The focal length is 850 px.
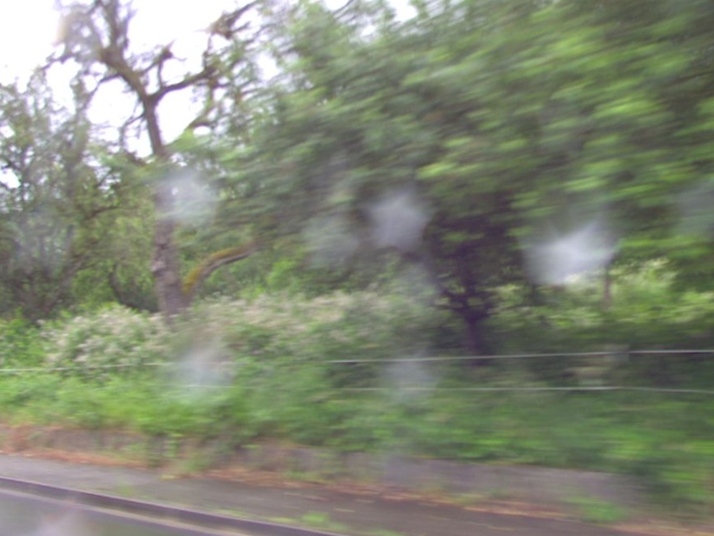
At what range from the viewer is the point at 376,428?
8807 mm

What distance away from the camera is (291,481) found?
31.5 ft

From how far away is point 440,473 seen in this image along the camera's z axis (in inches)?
328

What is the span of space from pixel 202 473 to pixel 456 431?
12.7ft

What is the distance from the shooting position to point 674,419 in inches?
285

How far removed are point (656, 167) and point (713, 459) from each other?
8.34 ft

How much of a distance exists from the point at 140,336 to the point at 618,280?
929 cm

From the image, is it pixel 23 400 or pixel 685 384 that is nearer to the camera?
pixel 685 384

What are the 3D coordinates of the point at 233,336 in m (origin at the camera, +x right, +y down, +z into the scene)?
(-2.03, 1.11, 14.08)

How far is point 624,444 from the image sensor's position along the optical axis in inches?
285

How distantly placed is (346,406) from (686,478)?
14.3 ft

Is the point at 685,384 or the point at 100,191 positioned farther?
the point at 100,191

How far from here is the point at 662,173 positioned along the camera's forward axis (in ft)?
19.9

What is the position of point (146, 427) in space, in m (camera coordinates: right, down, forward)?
(-3.02, 2.25, 12.21)

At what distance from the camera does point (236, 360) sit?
1387cm

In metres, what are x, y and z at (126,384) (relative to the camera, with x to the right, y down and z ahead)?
(-4.05, 2.01, 15.03)

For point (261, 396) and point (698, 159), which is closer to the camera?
point (698, 159)

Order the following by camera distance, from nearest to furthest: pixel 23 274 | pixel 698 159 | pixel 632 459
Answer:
pixel 698 159, pixel 632 459, pixel 23 274

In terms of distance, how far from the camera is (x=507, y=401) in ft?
31.8

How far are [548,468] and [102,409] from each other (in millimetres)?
8326

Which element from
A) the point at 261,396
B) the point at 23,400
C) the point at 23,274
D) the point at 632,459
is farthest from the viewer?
the point at 23,274

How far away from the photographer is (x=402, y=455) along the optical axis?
8.68 meters

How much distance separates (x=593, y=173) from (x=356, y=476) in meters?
4.33
